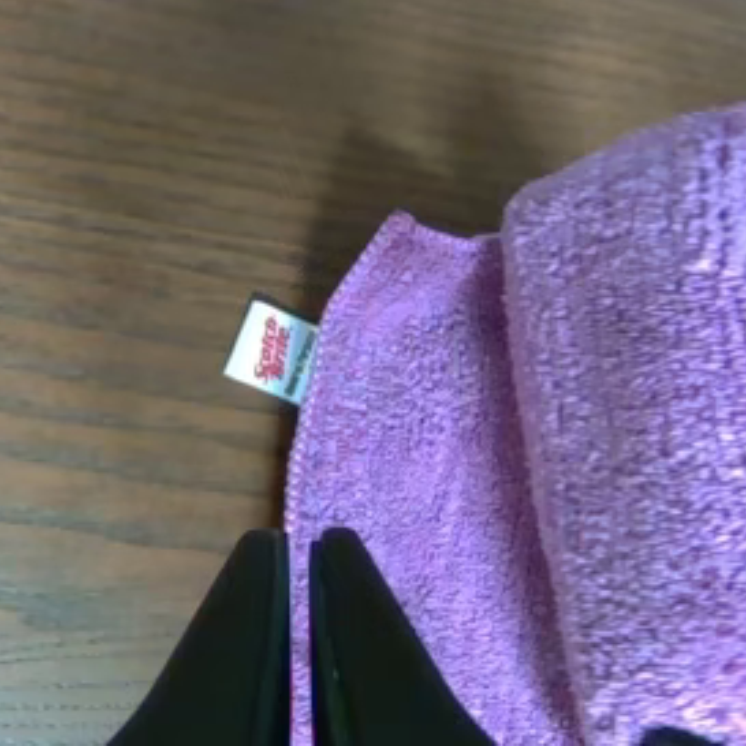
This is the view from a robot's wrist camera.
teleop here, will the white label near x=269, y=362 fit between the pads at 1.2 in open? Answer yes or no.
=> Yes.
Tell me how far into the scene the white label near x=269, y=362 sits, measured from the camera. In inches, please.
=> 9 in.
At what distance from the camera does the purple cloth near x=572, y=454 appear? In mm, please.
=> 172 mm.
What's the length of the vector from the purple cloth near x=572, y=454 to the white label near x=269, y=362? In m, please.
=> 0.08 m.
